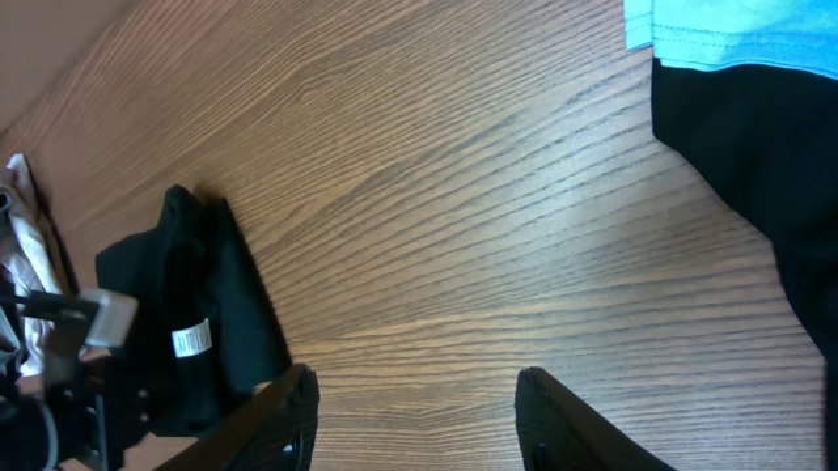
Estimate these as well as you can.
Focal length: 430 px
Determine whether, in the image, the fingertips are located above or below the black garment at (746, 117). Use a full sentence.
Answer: In the image, the fingertips are below the black garment at (746, 117).
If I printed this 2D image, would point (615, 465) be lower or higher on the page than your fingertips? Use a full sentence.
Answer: Point (615, 465) is lower in the 2D image.
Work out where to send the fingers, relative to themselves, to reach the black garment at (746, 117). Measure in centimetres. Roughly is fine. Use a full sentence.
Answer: In the tool frame, the black garment at (746, 117) is offset from the fingertips by 16 cm to the right, 4 cm up and 14 cm forward.
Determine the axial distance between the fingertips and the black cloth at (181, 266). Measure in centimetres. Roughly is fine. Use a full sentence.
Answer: Along the gripper's pointing direction, the black cloth at (181, 266) lies ahead of the fingertips by 27 cm.
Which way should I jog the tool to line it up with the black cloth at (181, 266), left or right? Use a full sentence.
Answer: To grasp the black cloth at (181, 266), the jaws have to slide left.
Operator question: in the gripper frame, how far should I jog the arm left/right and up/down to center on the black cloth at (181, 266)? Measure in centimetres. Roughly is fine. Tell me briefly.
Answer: Shift 22 cm to the left and 12 cm down.
